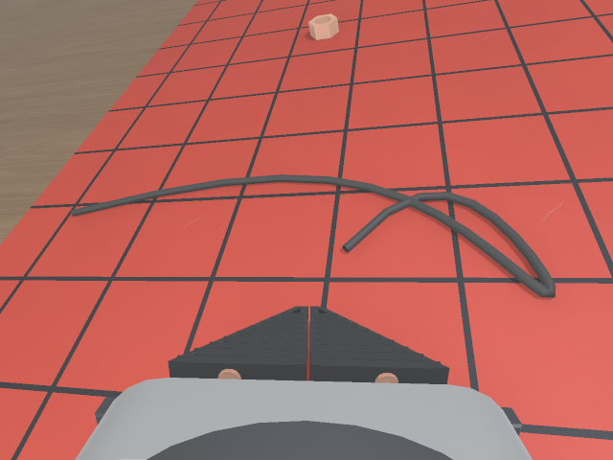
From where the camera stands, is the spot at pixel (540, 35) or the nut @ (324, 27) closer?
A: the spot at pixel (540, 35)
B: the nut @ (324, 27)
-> A
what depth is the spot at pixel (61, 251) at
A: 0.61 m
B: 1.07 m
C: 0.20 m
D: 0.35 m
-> C
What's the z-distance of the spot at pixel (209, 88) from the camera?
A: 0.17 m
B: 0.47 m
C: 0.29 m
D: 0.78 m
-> C
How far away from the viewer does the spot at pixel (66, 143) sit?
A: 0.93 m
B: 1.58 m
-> B
